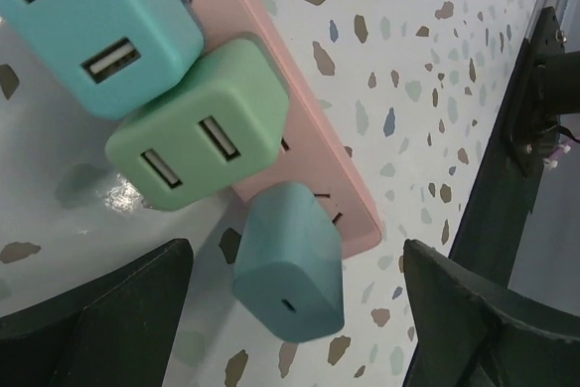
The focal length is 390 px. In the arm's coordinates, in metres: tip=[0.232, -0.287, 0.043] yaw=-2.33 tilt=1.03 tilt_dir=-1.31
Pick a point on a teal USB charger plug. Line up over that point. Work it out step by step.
Teal USB charger plug: pixel (287, 273)
Where the gripper would land: (295, 246)
Offset right in the image: about -0.024 m
Offset up in the image: about -0.002 m
Image right, in the arm's axes = (cos(yaw), sin(yaw)) = (cos(-2.33), sin(-2.33)) = (-0.688, -0.725)
Image up, in the arm's axes = (-sin(yaw), cos(yaw)) = (0.725, -0.688)
Move = offset right * image right + offset up * image up = -0.024 * (-0.688, -0.725) + (-0.002) * (0.725, -0.688) = (0.015, 0.019) m
New position = tip + move = (0.232, -0.287) + (0.015, 0.019) = (0.247, -0.268) m
Length of the move = sqrt(0.015^2 + 0.019^2) = 0.024 m
Lined up before moving (within 0.02 m)? 0.024 >= 0.02, so no
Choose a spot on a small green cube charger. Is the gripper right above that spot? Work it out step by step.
Small green cube charger: pixel (210, 133)
Where the gripper would land: (295, 246)
Offset right in the image: about -0.052 m
Offset up in the image: about 0.036 m
Image right, in the arm's axes = (cos(yaw), sin(yaw)) = (cos(-2.33), sin(-2.33)) = (-0.688, -0.725)
Image up, in the arm's axes = (-sin(yaw), cos(yaw)) = (0.725, -0.688)
Move = offset right * image right + offset up * image up = -0.052 * (-0.688, -0.725) + 0.036 * (0.725, -0.688) = (0.062, 0.013) m
New position = tip + move = (0.232, -0.287) + (0.062, 0.013) = (0.294, -0.274) m
Length of the move = sqrt(0.062^2 + 0.013^2) = 0.063 m
Lined up (within 0.02 m)? 0.063 >= 0.02, so no
